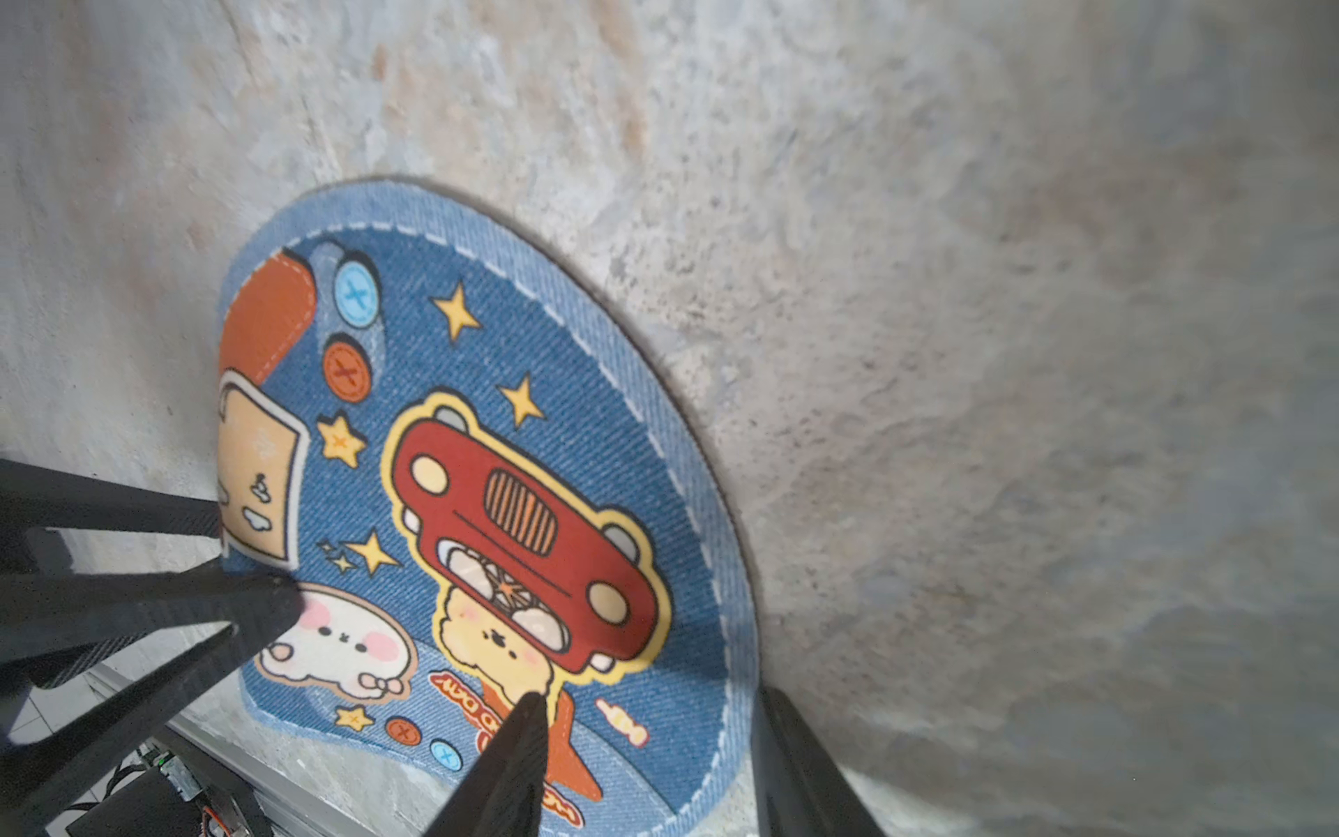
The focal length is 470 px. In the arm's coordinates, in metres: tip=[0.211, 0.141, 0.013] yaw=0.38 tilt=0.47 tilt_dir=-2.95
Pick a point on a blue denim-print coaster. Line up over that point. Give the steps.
Blue denim-print coaster: at (462, 466)
Spot straight below the gripper: (660, 695)
Offset right in the picture: about -0.045 m
Offset up in the picture: about 0.039 m
Picture right, in the arm's axes = (cos(yaw), sin(yaw)) = (cos(0.38), sin(0.38)) = (0.929, 0.371)
Picture up, in the arm's axes = (-sin(yaw), cos(yaw)) = (-0.371, 0.929)
Move = offset right * picture right + offset up * picture up = -0.045 * (0.929, 0.371) + 0.039 * (-0.371, 0.929) = (-0.056, 0.020) m
New position = tip + move = (0.211, 0.141) + (-0.056, 0.020) = (0.155, 0.161) m
Distance to move = sqrt((-0.056)^2 + 0.020^2) = 0.059 m
Already lined up (within 0.02 m)? 0.059 >= 0.02, so no
